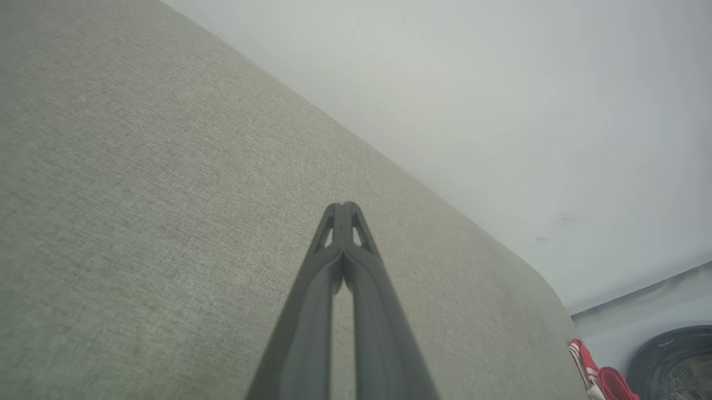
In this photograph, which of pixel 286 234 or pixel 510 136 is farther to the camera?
pixel 510 136

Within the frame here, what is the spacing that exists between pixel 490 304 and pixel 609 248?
786 millimetres

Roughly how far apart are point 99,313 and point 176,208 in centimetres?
7.3

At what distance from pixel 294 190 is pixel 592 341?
125.5 cm

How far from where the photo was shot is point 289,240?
224 millimetres

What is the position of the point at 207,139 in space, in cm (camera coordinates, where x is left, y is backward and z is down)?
(13.0, -23.8, -4.4)

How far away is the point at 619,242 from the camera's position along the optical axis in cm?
81.2

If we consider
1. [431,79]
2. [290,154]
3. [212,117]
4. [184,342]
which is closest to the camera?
[184,342]

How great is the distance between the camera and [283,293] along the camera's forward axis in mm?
194

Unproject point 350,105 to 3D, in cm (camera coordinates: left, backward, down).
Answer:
(1.2, -62.5, -19.4)

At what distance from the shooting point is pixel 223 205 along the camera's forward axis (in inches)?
8.09

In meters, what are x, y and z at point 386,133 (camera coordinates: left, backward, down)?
(-0.076, -0.658, -0.137)

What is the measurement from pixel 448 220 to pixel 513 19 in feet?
1.33

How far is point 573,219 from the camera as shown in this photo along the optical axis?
77.1 centimetres

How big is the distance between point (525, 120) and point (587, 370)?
49.7 centimetres

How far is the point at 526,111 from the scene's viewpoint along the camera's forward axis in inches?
23.76

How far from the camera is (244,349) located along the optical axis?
0.16 meters

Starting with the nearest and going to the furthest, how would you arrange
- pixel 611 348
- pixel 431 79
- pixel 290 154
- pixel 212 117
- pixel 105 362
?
1. pixel 105 362
2. pixel 212 117
3. pixel 290 154
4. pixel 431 79
5. pixel 611 348

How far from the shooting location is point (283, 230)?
0.740ft

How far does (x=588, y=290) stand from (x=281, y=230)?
1215mm

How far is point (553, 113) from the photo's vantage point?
601mm

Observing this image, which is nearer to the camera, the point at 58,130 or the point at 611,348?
the point at 58,130

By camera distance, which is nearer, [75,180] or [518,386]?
[75,180]
